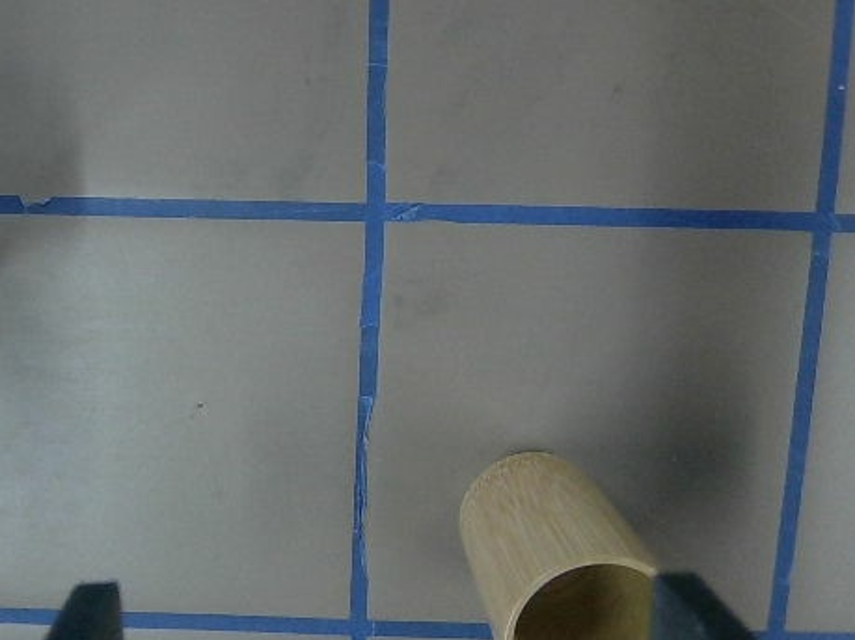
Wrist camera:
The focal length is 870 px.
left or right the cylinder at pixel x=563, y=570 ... right
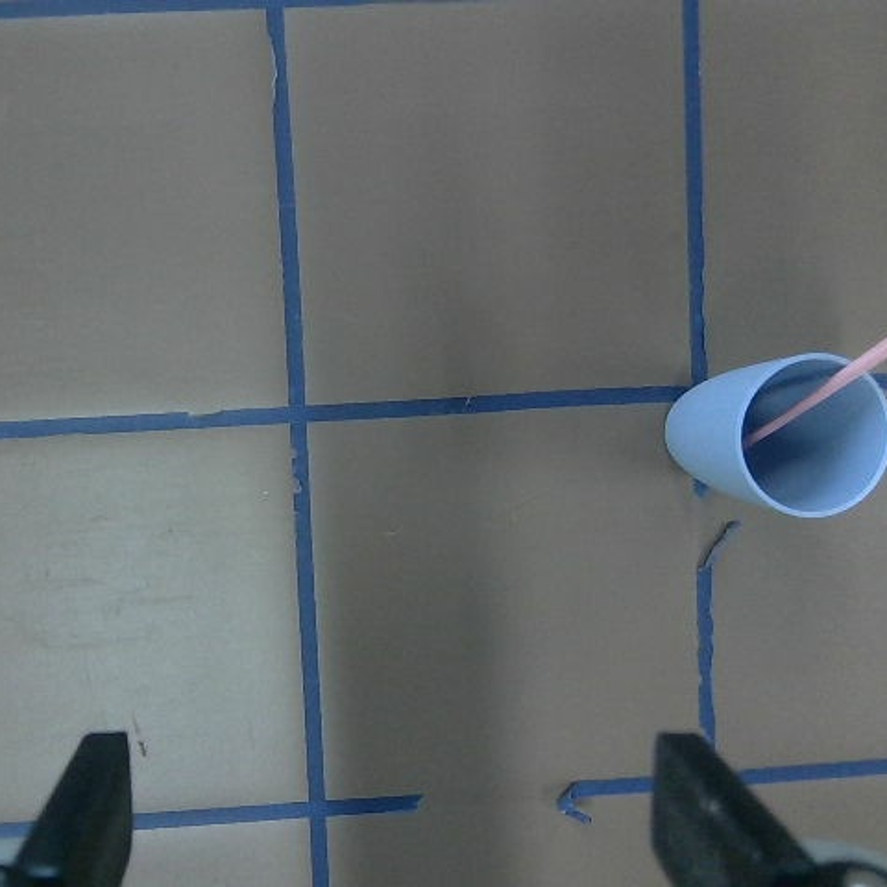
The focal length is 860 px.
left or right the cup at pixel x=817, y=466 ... right
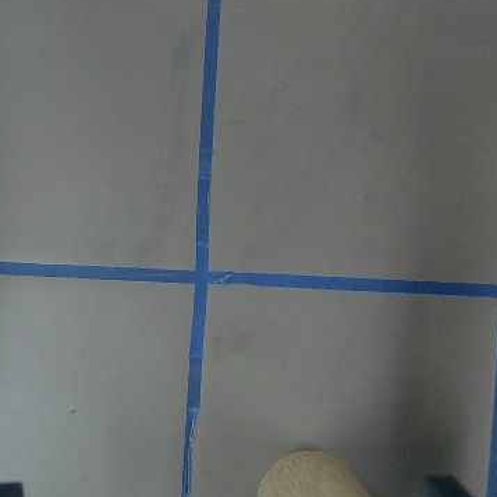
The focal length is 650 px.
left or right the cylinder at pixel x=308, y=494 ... right
